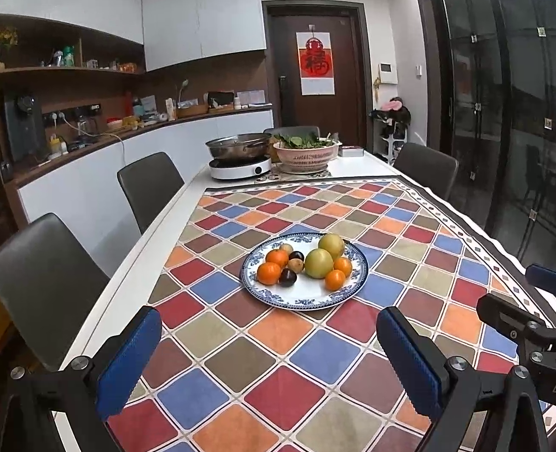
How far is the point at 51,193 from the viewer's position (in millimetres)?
716

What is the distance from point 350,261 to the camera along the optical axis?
0.425m

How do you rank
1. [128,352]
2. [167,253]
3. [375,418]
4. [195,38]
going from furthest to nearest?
[195,38] > [167,253] > [375,418] > [128,352]

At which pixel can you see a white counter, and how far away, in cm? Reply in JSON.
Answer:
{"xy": [136, 145], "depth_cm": 139.9}

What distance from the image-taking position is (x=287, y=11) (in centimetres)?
188.3

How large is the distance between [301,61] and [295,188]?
1978mm

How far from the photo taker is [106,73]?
1.323m

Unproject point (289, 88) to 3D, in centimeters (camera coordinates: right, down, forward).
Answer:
(11.5, -132.8, 226.9)

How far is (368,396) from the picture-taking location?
232 millimetres

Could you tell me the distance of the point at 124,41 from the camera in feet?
4.395

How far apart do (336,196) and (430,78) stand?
165.0 centimetres

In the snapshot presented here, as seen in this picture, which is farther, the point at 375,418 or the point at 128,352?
the point at 375,418

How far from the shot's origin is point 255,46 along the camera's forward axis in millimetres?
1681

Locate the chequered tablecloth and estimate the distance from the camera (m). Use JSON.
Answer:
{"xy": [306, 371], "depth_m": 0.275}

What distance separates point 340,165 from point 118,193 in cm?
111.9

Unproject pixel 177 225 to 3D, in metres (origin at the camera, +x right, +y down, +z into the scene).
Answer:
(-0.266, -0.002, 0.660)

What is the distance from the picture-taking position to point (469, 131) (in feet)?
4.647

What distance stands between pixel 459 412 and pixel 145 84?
2.660m

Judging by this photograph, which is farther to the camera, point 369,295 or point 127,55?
point 127,55
